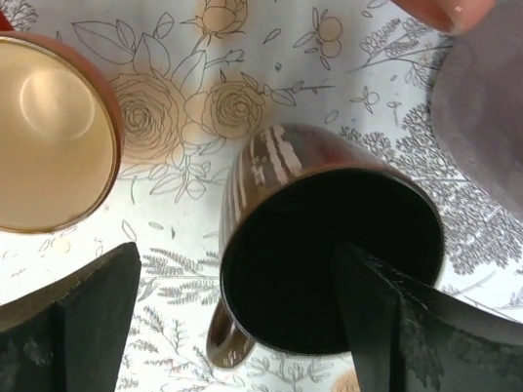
<question>Is nudging the orange mug to the right in the camera frame the way to close the gap between it and the gripper?</question>
<answer>yes</answer>
<question>Is the orange mug closer to the image's right edge than to its left edge?</question>
<answer>no</answer>
